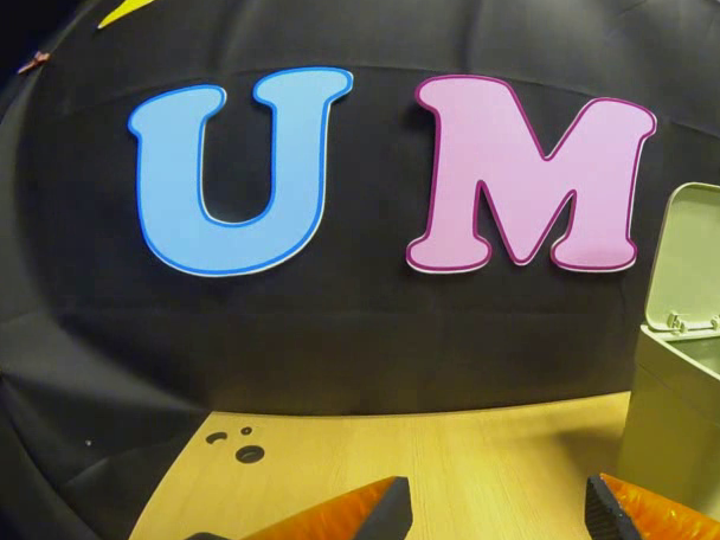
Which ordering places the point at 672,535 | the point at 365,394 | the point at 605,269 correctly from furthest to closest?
the point at 365,394 > the point at 605,269 > the point at 672,535

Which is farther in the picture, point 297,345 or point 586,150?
point 297,345

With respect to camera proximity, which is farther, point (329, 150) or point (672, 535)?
point (329, 150)

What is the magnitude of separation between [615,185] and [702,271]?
20.3cm

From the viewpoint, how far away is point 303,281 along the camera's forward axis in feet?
1.731

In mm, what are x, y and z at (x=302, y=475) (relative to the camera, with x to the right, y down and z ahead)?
(-112, 333, 491)

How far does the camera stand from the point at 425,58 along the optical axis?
1.400 feet

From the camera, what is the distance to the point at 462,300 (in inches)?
20.50

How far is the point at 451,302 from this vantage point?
0.524 m

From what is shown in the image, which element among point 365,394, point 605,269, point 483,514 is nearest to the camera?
point 483,514

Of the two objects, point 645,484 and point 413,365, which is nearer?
point 645,484

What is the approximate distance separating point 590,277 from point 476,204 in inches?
8.69

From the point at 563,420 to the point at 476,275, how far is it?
1.139 feet

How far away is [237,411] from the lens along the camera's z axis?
651 mm

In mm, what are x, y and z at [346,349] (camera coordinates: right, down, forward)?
(-24, 134, 566)

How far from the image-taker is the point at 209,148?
1.547 ft

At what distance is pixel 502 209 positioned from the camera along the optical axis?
18.61 inches

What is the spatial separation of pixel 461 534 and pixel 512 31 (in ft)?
2.456

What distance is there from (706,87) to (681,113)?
94mm

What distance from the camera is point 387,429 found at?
1.968ft

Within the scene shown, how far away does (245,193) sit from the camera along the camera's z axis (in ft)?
1.598

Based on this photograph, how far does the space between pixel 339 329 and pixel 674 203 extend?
1.556ft

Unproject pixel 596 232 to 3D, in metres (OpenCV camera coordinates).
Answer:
(0.332, -0.071, 0.467)
